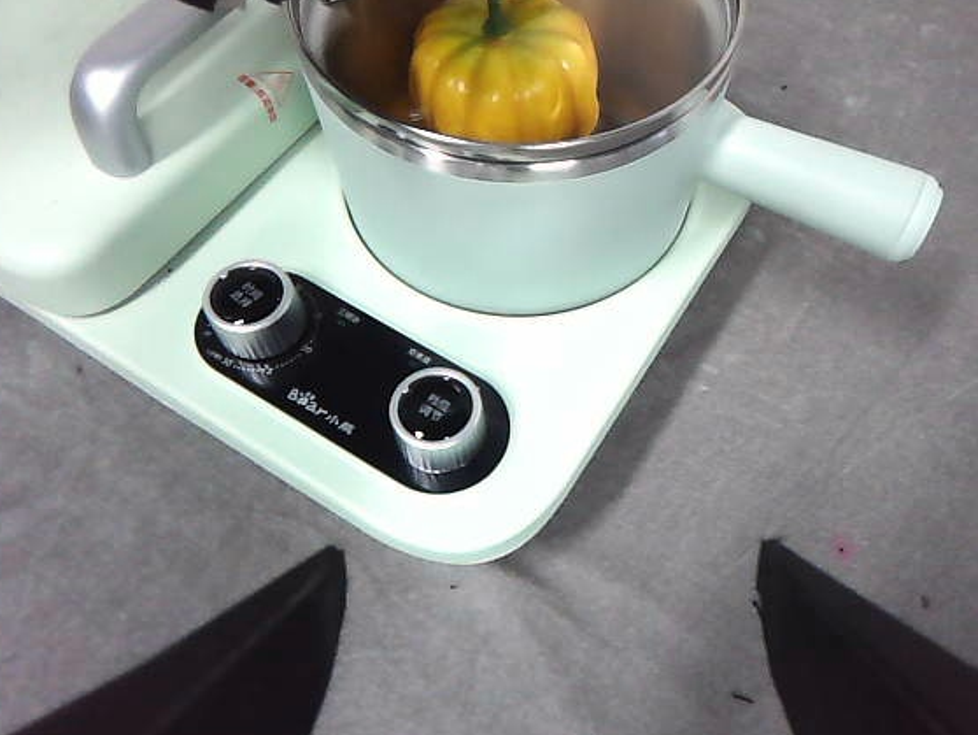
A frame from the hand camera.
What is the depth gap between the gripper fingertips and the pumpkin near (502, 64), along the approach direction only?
It's 0.234 m.
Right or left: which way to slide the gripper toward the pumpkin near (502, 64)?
Easy: left.
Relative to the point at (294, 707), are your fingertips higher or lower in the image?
The fingertips are higher in the image.
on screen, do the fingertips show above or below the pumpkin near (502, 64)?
In the image, the fingertips are below the pumpkin near (502, 64).
